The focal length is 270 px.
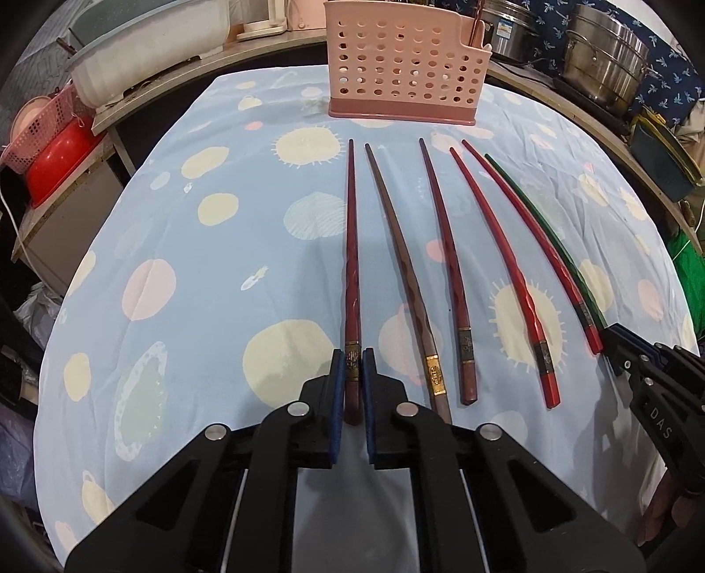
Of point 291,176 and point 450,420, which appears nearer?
point 450,420

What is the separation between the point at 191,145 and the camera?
24.1 cm

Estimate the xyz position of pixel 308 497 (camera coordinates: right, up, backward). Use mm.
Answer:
(-20, -96, -94)

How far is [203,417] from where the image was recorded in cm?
11.0

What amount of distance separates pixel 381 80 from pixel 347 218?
19.1 centimetres

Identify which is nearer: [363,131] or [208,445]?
[208,445]

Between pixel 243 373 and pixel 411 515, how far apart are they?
109 millimetres

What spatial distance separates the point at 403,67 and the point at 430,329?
268 millimetres

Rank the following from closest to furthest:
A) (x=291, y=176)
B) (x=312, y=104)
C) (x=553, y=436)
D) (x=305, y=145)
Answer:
(x=553, y=436)
(x=291, y=176)
(x=305, y=145)
(x=312, y=104)

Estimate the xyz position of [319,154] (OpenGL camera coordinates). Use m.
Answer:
(-0.030, 0.118, -0.223)

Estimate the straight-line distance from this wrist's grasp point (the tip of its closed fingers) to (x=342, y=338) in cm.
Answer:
1.2

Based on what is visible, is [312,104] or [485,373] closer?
[485,373]

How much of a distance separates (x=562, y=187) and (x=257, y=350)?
1.054 feet

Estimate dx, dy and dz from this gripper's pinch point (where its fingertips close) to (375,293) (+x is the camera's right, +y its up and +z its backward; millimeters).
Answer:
(13, 31, -22)

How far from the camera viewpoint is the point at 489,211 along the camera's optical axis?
0.611ft

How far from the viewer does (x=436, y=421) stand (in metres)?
0.072

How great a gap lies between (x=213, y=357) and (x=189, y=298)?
4.4cm

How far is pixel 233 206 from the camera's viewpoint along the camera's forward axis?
0.188m

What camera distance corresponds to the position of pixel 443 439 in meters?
0.064

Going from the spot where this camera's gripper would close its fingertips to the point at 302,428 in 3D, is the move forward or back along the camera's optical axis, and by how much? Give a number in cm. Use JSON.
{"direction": "back", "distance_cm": 5.7}

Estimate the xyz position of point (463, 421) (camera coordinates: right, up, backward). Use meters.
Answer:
(0.054, -0.067, -0.115)

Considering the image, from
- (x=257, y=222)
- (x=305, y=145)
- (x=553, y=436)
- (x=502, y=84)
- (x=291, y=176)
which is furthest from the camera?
(x=502, y=84)

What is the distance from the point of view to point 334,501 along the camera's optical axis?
0.094 meters

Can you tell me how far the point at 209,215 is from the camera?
183 millimetres

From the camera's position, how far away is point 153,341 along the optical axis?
0.128 meters

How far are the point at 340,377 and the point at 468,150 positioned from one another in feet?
0.837

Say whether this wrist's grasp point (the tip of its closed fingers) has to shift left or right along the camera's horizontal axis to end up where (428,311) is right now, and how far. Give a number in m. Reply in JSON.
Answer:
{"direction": "right", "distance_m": 0.042}
